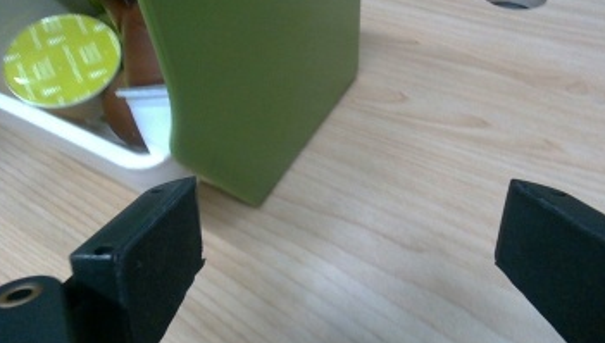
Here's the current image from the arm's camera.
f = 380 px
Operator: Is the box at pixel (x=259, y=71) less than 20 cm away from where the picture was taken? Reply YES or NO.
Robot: YES
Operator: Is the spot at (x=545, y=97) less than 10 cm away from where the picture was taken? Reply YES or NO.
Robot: NO
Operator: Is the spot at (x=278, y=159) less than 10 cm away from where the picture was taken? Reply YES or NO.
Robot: NO
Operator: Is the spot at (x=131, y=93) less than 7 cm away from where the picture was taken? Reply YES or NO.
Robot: NO
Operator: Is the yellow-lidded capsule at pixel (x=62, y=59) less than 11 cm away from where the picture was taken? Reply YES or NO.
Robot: NO
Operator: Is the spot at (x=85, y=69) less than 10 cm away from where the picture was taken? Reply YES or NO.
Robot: NO
